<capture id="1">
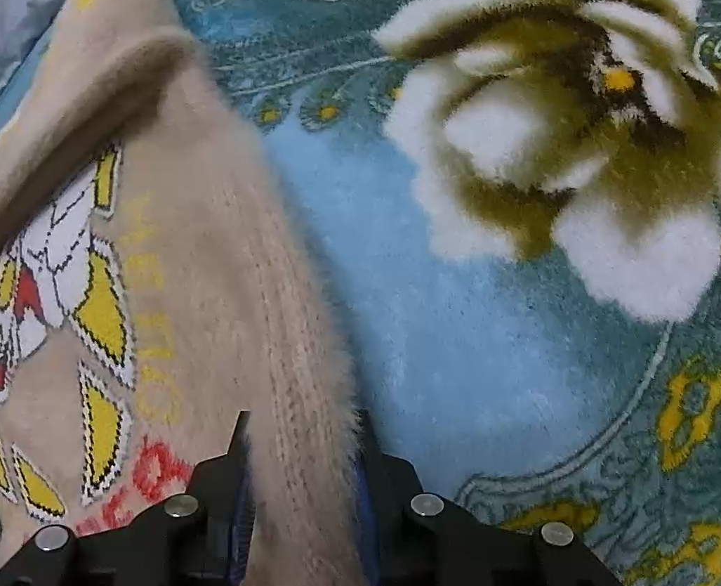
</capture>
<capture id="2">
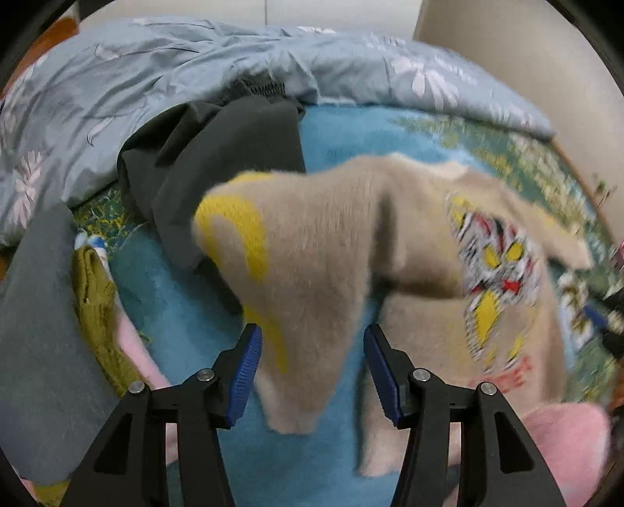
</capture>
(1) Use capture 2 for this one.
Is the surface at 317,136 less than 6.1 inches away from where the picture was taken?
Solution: no
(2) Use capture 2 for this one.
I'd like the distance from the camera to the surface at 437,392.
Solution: The camera is 2.5 inches from the surface at 437,392.
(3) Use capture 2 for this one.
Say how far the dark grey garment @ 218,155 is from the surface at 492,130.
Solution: About 25.2 inches apart.
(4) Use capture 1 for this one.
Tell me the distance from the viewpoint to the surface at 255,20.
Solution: Around 7.5 inches.
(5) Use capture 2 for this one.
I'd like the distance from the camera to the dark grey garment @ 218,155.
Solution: It's 7.6 inches away.
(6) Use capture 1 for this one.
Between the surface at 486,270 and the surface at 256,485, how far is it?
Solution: approx 3.3 inches
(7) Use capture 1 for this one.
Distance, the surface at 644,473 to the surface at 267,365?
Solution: Somewhere around 4.3 inches.
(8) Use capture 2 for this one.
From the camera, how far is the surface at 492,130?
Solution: Close to 15.9 inches.
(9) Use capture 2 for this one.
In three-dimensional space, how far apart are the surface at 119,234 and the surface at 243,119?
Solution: They're about 8.6 inches apart.
